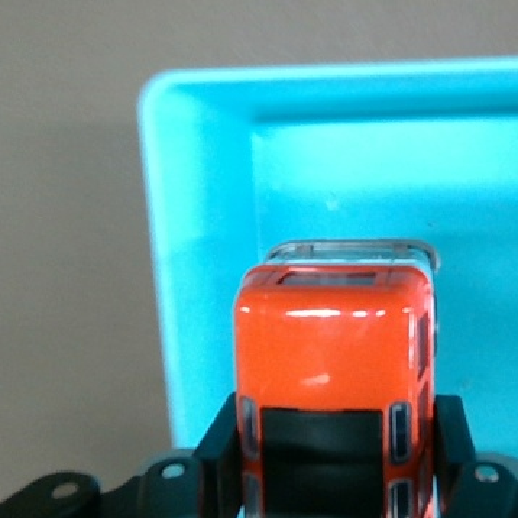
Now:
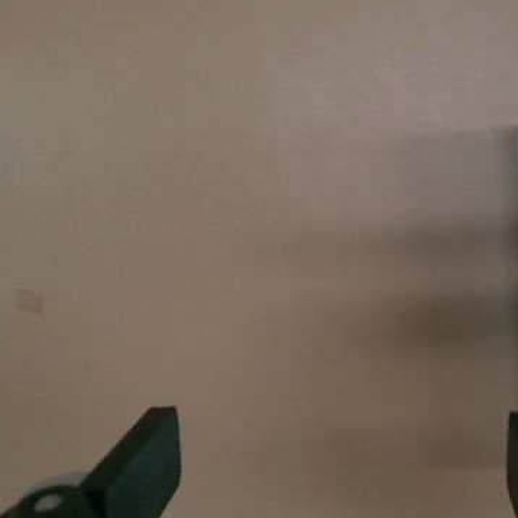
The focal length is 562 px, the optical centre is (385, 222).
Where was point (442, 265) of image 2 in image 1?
[117, 344]
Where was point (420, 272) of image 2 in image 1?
[82, 353]
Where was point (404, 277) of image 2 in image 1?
[56, 359]
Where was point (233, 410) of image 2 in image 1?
out of view
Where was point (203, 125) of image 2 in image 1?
out of view
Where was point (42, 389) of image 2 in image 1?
out of view
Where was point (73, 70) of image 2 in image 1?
out of view
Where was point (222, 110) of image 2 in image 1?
out of view
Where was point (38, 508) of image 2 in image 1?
on the gripper
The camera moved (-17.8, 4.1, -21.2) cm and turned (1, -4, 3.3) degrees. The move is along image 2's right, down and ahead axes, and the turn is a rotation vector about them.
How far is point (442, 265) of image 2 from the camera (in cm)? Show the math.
Match in image 1: (117, 344)
Lens distortion: small
With the camera's turn undone = (117, 344) rotated by (-1, 4, -3.3) degrees = (170, 364)
Disparity in x = 170 - 442 = -272 px
Pixels from centre = 170 - 385 = -215 px
Depth = (focal length * move right - pixels from centre * move ahead) / disparity = (562 * (-17.8) - (-215) * (-21.2)) / (-272) = (-10003.6 - 4558) / (-272) = -14561.6 / (-272) = 53.5 cm
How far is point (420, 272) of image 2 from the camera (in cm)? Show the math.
Match in image 1: (82, 353)
Lens distortion: small
With the camera's turn undone = (82, 353) rotated by (-1, 4, -3.3) degrees = (138, 374)
Disparity in x = 138 - 420 = -282 px
Pixels from centre = 138 - 385 = -247 px
Depth = (focal length * move right - pixels from centre * move ahead) / disparity = (562 * (-17.8) - (-247) * (-21.2)) / (-282) = (-10003.6 - 5236.4) / (-282) = -15240 / (-282) = 54.0 cm
